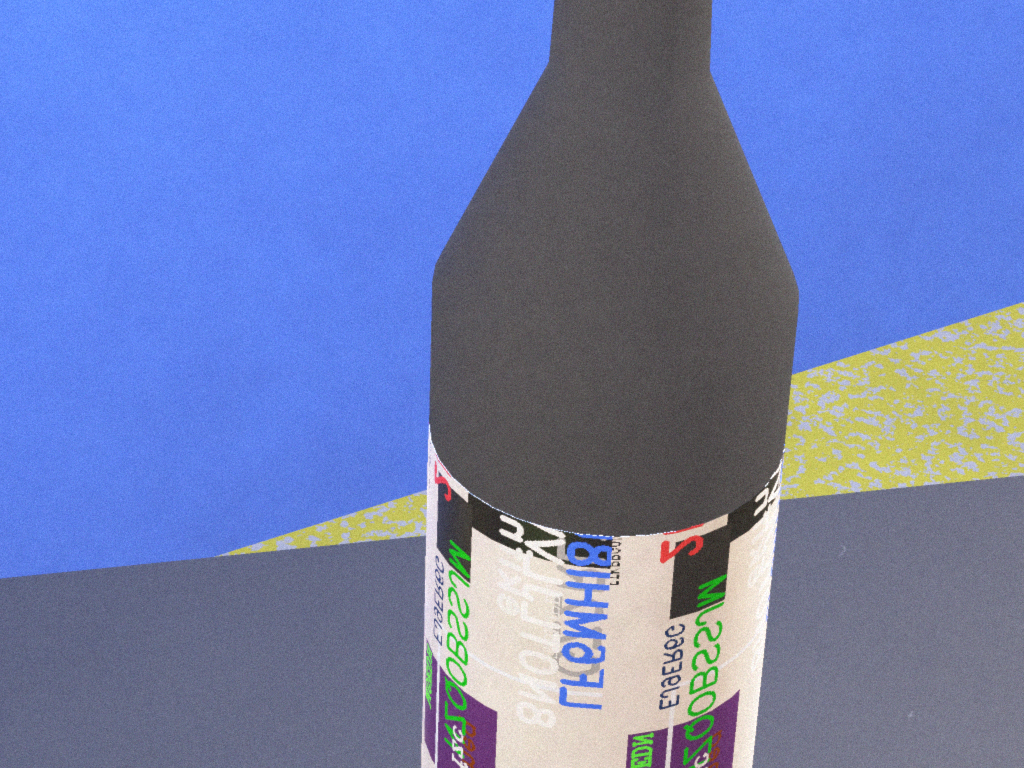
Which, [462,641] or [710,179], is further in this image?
[462,641]

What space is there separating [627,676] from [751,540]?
39 mm

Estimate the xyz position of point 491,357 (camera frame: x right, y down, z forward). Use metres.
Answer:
(-0.004, -0.005, 0.625)

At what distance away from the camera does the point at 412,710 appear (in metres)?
0.819

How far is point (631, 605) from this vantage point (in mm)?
649

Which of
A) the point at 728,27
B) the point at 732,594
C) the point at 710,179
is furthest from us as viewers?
the point at 728,27

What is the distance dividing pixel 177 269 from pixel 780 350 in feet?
1.856

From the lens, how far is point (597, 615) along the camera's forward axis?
2.132ft

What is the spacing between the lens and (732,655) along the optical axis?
0.673 m

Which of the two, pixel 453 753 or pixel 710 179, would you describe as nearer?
pixel 710 179

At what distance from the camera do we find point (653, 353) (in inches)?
24.26

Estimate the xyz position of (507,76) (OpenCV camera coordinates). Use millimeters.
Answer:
(-2, -118, 1202)

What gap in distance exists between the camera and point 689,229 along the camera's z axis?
614 millimetres

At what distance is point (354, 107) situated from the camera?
3.846 ft

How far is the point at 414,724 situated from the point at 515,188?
233 millimetres

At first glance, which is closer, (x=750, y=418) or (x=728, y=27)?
(x=750, y=418)

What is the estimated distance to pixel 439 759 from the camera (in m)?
0.701

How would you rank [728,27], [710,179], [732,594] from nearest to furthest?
[710,179], [732,594], [728,27]

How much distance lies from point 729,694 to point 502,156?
133 millimetres

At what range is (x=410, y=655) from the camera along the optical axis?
2.746ft

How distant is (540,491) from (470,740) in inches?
3.01

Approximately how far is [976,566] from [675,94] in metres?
0.306

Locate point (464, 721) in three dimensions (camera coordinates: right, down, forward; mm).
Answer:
(-10, 74, 684)
